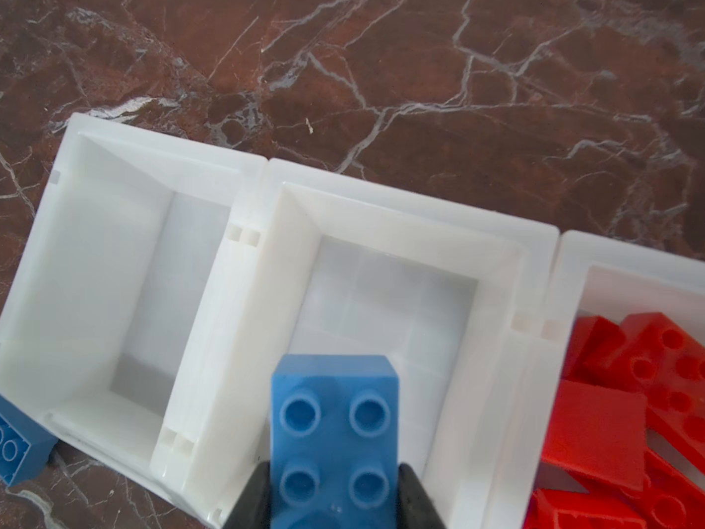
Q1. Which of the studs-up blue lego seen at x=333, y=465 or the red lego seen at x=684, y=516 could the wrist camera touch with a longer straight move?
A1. the red lego

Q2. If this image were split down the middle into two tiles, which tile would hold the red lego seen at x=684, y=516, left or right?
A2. right

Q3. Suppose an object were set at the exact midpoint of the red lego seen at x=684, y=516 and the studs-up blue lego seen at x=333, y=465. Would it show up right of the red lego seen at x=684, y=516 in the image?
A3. no

